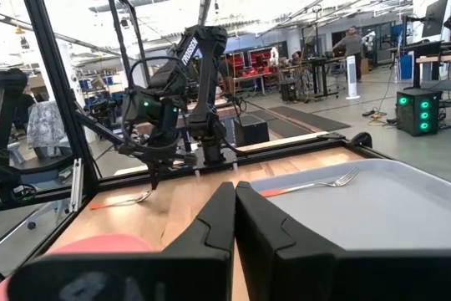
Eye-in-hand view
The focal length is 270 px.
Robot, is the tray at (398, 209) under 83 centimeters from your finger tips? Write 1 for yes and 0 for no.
1
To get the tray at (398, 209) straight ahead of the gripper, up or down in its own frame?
down
